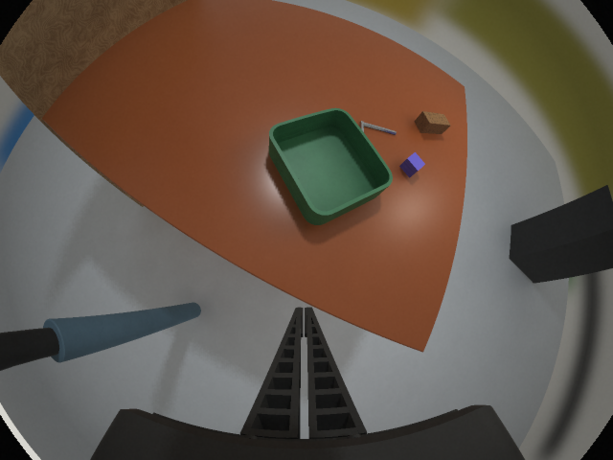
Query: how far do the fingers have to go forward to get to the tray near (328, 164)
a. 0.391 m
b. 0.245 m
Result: b
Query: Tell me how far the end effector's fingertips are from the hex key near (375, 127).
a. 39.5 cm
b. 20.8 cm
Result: a
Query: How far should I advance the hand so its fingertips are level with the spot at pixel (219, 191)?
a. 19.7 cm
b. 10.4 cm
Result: a
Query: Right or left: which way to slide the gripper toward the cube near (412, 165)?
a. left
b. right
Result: b
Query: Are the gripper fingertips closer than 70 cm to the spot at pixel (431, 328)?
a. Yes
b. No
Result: a
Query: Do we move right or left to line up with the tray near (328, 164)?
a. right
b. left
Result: a
